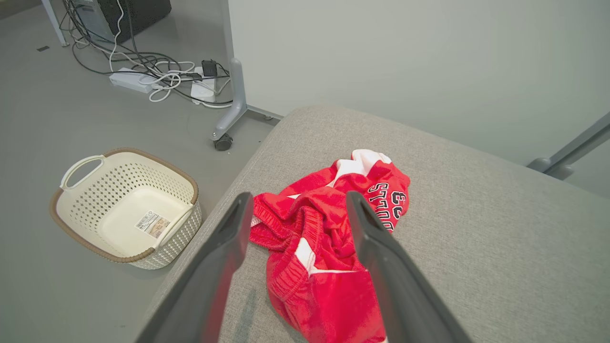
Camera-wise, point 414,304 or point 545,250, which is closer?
point 414,304
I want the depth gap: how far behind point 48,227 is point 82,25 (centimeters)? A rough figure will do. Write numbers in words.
fifty-six centimetres
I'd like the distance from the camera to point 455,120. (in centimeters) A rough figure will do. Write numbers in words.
sixty-five centimetres
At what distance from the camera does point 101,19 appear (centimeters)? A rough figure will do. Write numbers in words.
one hundred eleven centimetres
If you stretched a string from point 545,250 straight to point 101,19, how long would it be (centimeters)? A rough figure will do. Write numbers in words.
one hundred seventy-seven centimetres
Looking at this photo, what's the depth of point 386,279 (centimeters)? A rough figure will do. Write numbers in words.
seven centimetres
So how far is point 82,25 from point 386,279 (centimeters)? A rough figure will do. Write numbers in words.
one hundred eighty-two centimetres
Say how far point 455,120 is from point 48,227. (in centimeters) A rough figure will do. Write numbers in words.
one hundred eighteen centimetres
